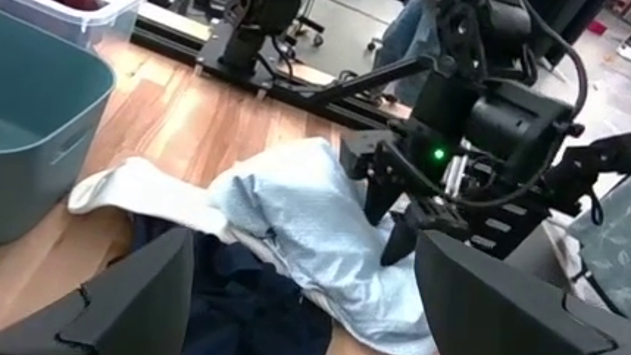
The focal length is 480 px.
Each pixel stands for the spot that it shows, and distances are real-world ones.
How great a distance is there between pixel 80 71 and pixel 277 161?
0.229 m

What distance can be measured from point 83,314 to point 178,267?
0.086 ft

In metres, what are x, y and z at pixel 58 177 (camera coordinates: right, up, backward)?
(-0.233, 0.000, -0.405)

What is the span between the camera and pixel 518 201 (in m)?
0.986

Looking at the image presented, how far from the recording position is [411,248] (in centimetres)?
49.7

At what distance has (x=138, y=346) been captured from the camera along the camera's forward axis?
70 mm

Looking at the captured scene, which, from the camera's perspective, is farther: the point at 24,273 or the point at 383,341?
the point at 383,341

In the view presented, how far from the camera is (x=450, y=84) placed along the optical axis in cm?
47.1

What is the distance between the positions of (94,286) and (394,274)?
466 mm

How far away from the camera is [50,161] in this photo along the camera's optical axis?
364 mm

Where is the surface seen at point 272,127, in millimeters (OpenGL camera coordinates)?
(-70, 81, -767)

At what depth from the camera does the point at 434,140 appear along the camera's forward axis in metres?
0.488

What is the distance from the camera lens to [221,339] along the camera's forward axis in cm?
38.9

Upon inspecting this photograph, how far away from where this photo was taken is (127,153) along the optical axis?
1.848ft

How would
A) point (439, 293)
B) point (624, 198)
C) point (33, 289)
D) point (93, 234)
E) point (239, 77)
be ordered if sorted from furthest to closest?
point (624, 198)
point (239, 77)
point (93, 234)
point (33, 289)
point (439, 293)

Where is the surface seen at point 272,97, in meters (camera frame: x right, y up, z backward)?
(-0.078, 0.143, -0.852)

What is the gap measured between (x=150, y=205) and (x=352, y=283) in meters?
0.214

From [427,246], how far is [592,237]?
3.953 m

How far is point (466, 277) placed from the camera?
85mm

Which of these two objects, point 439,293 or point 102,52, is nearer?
point 439,293

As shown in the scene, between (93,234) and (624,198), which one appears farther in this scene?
(624,198)

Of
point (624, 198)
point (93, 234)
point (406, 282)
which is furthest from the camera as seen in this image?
point (624, 198)

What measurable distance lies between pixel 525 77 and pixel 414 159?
130mm
